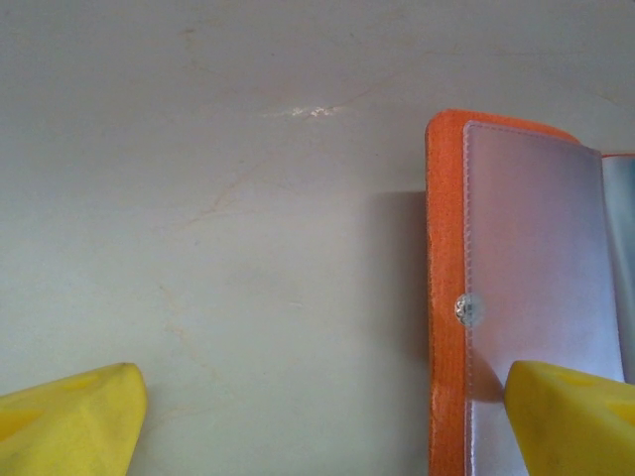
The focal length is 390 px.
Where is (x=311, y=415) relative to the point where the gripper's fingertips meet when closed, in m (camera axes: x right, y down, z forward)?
(-0.003, 0.014, 0.014)

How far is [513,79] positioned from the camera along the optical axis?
138 millimetres

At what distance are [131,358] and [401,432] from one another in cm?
7.7

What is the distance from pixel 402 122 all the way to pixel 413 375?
0.079 metres

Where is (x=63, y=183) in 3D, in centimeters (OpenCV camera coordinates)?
(-7.0, -1.5, 10.7)

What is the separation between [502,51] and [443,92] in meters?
0.031

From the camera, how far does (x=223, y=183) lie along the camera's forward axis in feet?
0.374

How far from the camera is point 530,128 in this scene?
106mm

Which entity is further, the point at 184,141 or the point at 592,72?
the point at 592,72

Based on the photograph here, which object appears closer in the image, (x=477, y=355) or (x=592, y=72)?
(x=477, y=355)

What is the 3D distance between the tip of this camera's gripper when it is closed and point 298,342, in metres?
0.019

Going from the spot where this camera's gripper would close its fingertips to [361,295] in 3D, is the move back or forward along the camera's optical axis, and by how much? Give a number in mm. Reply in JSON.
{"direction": "forward", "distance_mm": 22}

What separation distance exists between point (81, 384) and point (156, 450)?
0.104ft

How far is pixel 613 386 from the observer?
75mm

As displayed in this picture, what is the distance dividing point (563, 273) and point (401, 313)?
0.045 metres

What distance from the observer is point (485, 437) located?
0.093 m

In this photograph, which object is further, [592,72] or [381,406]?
[592,72]

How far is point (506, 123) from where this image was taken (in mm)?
103

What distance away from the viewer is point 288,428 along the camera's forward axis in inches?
4.17

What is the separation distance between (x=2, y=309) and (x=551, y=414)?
0.130 meters

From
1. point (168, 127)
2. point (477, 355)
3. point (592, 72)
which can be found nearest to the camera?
point (477, 355)

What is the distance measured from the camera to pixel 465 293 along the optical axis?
0.095 metres

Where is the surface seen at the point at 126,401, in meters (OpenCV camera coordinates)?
(-0.043, 0.037, 0.087)

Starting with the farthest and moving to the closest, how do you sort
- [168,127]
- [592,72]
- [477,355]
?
1. [592,72]
2. [168,127]
3. [477,355]

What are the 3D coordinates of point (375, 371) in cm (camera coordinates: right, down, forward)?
(1.7, 3.9, 11.2)

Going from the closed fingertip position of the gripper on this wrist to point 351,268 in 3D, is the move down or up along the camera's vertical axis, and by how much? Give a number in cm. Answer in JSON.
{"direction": "up", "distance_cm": 2.6}

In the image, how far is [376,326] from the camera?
0.115m
